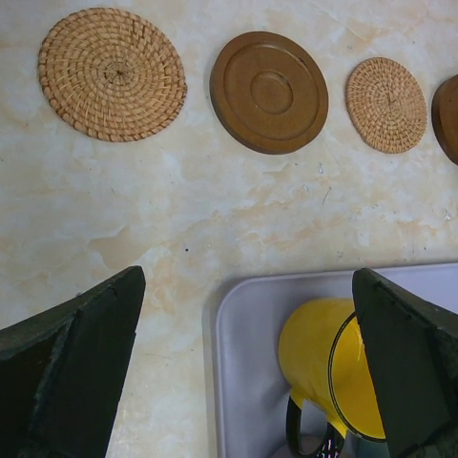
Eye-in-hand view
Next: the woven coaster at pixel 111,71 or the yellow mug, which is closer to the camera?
the yellow mug
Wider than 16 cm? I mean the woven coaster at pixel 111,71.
no
